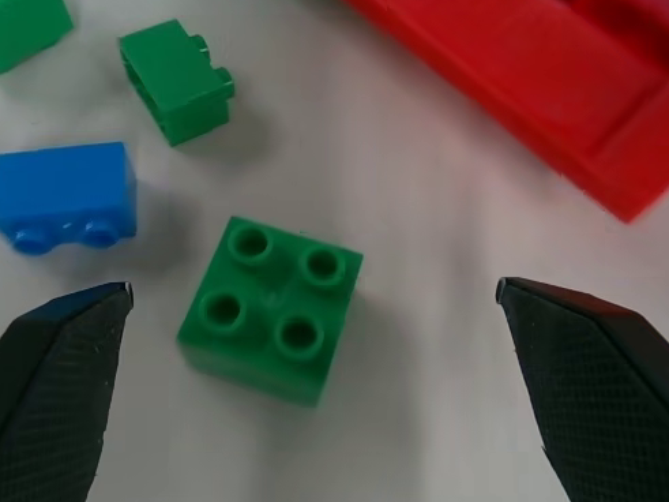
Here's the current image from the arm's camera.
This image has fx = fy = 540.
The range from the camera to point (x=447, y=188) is 6 in.
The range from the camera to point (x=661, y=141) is 5 in.
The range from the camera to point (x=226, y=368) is 5 in.
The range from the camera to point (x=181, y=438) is 5 in.
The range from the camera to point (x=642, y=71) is 5 in.
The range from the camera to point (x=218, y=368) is 5 in.
